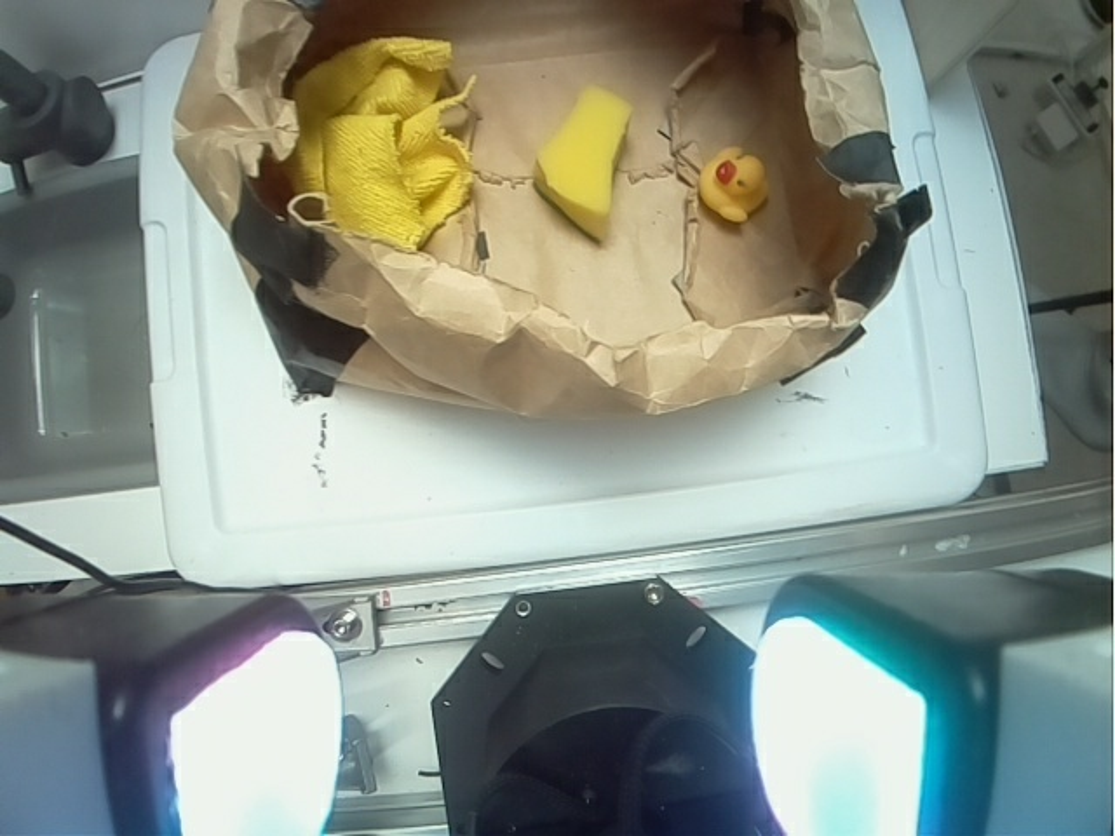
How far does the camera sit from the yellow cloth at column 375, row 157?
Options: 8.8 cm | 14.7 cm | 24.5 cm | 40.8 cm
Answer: 24.5 cm
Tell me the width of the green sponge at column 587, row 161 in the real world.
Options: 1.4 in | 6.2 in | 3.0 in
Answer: 1.4 in
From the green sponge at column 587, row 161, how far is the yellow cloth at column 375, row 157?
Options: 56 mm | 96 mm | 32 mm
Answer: 96 mm
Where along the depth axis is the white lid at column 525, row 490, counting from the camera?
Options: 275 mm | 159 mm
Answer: 275 mm
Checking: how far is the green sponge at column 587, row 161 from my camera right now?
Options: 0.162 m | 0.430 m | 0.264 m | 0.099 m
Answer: 0.264 m
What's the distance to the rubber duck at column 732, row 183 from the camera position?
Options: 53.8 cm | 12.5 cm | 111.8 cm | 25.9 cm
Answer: 25.9 cm
